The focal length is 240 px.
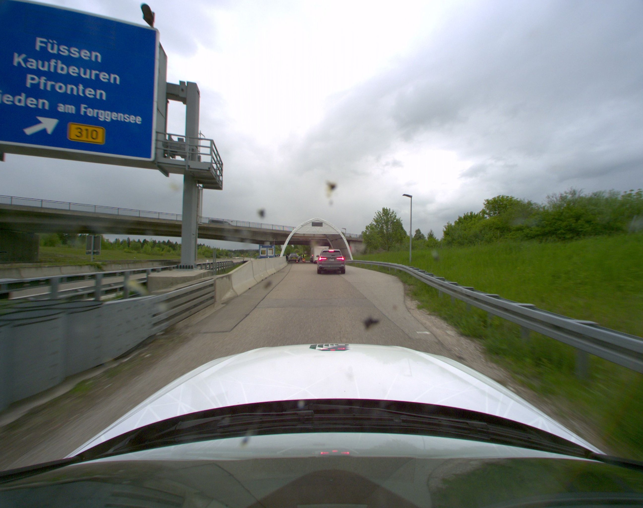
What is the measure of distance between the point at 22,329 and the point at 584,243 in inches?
584

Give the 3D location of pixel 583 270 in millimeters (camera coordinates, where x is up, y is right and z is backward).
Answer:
(-463, 6842, -6399)

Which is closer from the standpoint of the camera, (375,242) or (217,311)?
(217,311)

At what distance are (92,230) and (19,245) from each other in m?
9.42

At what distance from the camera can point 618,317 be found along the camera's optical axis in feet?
13.9

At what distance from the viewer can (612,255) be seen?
632 centimetres

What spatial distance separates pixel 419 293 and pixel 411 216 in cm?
1357

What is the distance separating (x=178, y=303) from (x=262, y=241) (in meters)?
53.4

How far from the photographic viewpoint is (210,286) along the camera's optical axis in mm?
6682

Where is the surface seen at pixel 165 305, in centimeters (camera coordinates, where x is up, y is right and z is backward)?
(-98, -301, -451)

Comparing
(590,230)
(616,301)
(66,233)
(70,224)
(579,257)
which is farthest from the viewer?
(66,233)

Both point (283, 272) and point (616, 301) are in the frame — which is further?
point (283, 272)

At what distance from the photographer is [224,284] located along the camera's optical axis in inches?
299

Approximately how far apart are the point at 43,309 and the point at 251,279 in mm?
8333

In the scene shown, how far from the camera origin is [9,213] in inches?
1220

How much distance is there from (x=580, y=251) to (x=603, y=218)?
26.5 ft

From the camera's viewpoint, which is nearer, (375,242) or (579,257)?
(579,257)

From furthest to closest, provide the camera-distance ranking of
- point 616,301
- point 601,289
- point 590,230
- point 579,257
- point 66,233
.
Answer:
point 66,233
point 590,230
point 579,257
point 601,289
point 616,301

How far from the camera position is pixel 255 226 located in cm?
4862

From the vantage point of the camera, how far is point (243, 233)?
49050 millimetres

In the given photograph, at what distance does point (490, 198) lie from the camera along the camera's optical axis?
30.8 meters

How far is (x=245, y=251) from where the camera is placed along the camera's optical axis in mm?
65007

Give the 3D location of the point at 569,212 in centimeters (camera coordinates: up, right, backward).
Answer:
(241, 1478, -1462)
